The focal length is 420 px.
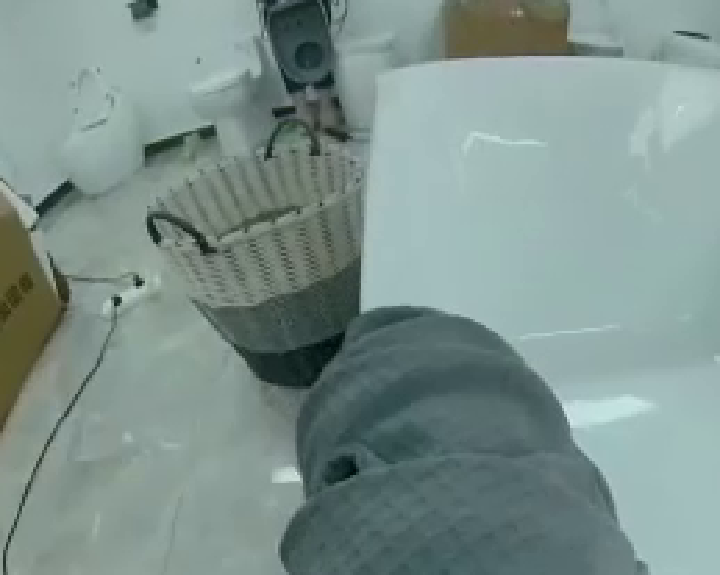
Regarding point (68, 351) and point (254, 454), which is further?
point (68, 351)

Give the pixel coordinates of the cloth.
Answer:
[440,537]

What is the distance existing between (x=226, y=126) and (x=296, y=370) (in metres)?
2.095

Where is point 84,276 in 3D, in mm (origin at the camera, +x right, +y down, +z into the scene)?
(-1167, -97, 1752)

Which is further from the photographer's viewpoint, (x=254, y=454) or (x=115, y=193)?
(x=115, y=193)

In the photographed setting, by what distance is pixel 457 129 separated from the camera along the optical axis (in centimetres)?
61.4

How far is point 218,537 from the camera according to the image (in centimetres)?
67.9

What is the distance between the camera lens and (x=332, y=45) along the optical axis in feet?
7.556

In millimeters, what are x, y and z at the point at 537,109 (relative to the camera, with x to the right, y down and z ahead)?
(253, -282, 608)

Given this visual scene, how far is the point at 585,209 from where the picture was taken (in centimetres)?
63.1

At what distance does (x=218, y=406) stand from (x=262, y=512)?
12.35 inches

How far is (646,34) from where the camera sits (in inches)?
95.74

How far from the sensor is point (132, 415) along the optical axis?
991 mm

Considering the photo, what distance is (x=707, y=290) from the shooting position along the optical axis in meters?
0.619

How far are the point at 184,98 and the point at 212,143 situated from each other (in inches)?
17.53

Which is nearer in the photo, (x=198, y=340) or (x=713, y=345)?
(x=713, y=345)

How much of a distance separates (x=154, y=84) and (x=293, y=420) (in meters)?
3.075

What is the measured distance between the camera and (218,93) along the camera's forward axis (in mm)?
2380
